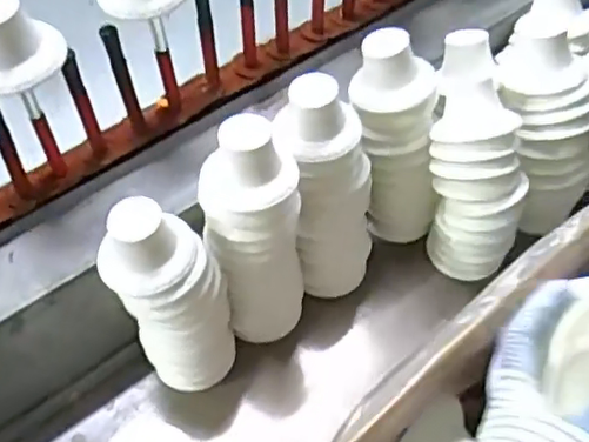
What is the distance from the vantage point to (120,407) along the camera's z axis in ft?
2.750

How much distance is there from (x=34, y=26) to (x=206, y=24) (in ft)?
0.736

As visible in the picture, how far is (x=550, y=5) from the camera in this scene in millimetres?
940

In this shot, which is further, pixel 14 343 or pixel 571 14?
pixel 571 14

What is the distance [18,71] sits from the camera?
640mm

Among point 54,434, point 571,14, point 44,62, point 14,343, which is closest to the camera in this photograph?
point 44,62

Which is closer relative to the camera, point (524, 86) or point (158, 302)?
point (158, 302)

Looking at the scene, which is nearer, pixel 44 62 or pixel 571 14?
pixel 44 62

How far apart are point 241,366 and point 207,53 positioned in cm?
37.7

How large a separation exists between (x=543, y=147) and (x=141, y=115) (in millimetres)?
472

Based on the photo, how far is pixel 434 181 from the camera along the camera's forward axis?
0.855m

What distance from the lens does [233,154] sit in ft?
2.241

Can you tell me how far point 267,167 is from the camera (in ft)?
2.273

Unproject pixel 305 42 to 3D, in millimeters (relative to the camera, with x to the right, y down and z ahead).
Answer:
(14, -232, 943)

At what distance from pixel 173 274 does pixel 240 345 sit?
0.691ft

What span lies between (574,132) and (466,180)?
0.139 meters

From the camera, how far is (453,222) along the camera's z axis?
0.875 m

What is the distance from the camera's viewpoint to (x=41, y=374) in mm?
808

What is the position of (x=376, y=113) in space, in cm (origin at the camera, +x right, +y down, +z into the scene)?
(9.3, -12.2, 81.9)

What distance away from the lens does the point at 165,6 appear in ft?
2.338

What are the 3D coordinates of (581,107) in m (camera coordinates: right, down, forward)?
(0.330, -0.131, 0.840)

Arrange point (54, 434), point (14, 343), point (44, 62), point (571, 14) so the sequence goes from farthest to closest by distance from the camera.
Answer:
point (571, 14) → point (54, 434) → point (14, 343) → point (44, 62)

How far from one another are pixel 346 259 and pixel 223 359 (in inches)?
7.41
